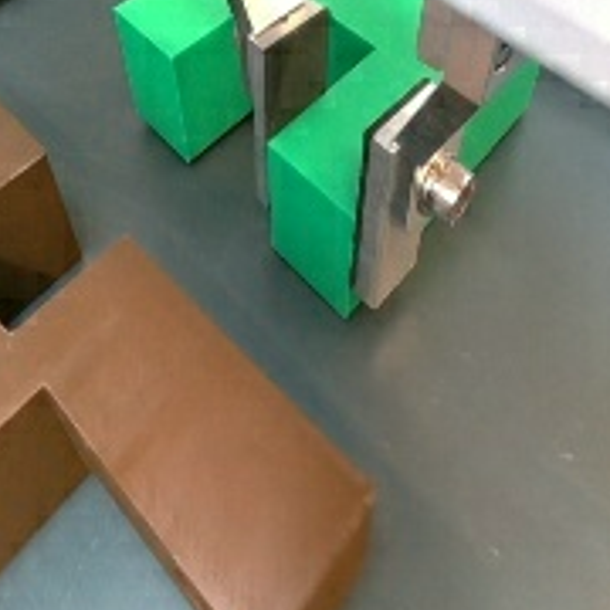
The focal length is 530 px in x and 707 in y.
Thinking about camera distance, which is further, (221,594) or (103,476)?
(103,476)

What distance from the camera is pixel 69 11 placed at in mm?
229

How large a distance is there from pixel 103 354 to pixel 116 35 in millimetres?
150

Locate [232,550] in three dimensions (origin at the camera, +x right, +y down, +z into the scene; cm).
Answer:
(-1.2, 3.1, 8.7)

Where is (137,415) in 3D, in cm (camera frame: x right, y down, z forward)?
(-3.2, 1.6, 9.9)

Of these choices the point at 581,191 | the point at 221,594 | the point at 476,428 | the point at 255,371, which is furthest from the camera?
the point at 581,191

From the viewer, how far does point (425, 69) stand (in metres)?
0.165

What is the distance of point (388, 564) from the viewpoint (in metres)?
0.116

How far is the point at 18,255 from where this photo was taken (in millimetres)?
143

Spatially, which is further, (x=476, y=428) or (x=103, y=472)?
(x=476, y=428)

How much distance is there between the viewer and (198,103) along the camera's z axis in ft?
0.597

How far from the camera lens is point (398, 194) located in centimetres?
12.3

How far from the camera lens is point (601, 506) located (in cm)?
12.3

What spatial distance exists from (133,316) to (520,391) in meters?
0.097

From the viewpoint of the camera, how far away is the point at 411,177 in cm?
12.2

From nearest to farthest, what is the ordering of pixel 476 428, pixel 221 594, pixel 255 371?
pixel 221 594
pixel 255 371
pixel 476 428

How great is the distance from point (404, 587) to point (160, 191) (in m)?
0.118

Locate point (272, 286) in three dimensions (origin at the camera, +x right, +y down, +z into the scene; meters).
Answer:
(-0.009, -0.004, 0.155)

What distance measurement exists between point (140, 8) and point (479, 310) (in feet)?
0.440

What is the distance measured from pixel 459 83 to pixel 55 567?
0.379 ft

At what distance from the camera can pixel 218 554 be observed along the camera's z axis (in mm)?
87

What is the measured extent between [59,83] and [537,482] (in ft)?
0.638
